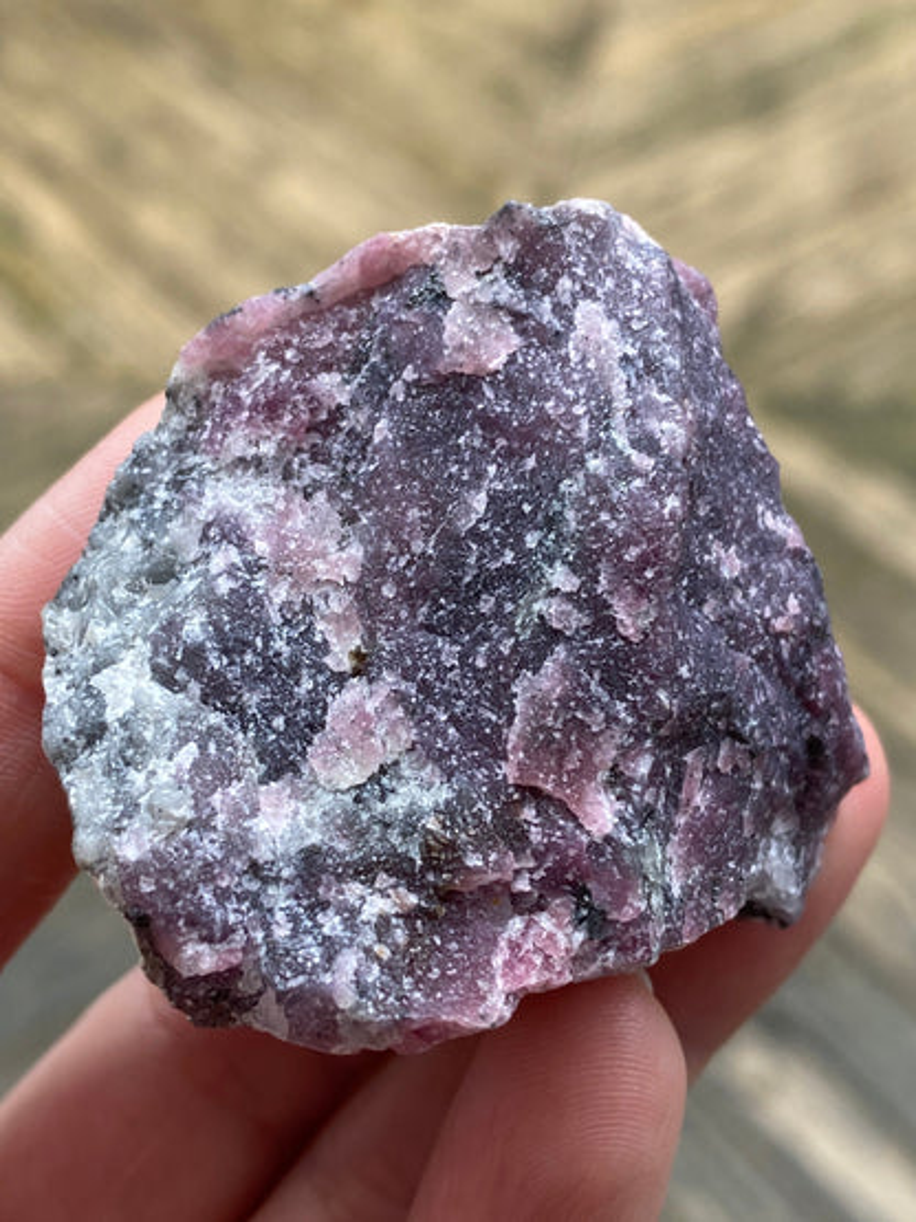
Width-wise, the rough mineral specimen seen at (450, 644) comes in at 50 mm.
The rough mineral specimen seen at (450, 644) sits 130 mm from the camera.
